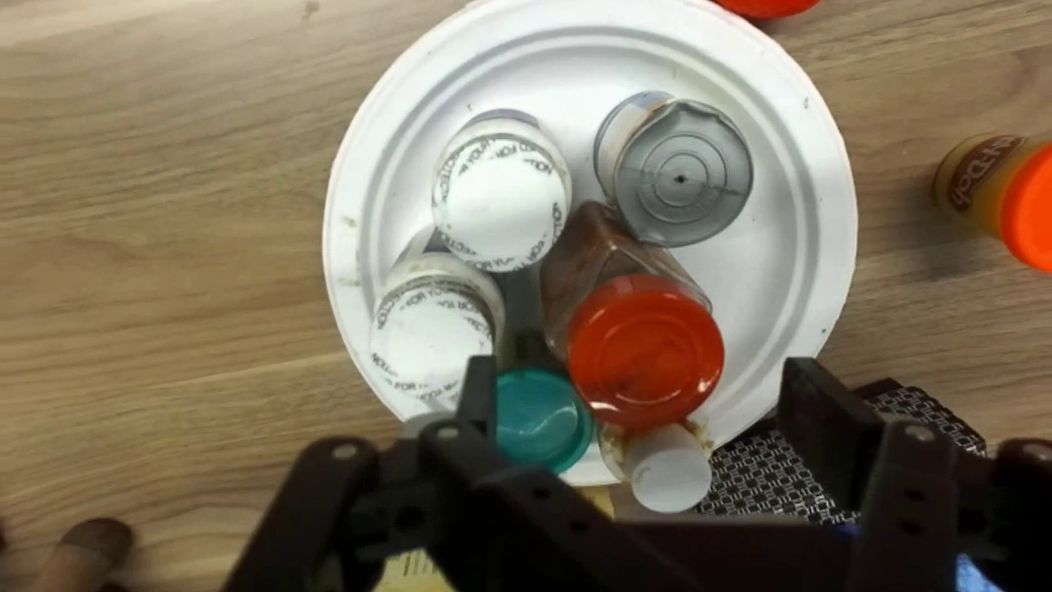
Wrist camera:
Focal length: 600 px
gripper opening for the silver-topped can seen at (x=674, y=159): 4.5 cm
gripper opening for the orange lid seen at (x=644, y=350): 4.3 cm
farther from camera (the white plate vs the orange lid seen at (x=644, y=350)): The white plate
